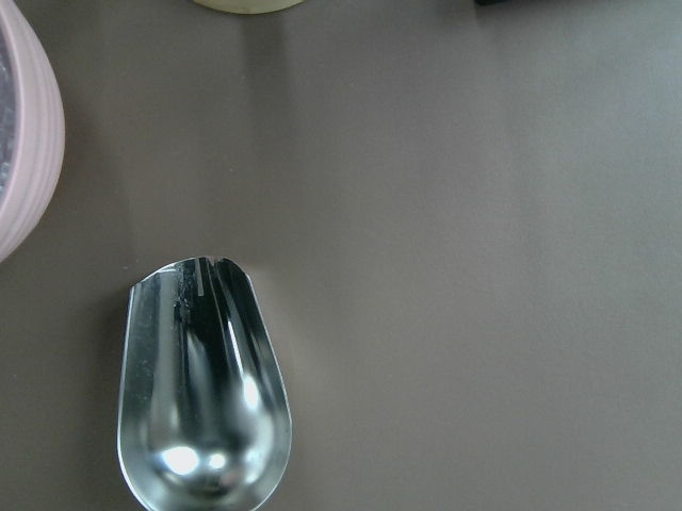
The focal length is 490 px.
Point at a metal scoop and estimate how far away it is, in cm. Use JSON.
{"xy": [205, 417], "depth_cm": 28.5}
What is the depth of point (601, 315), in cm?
30.4
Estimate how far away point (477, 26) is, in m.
0.292
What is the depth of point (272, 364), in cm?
29.3
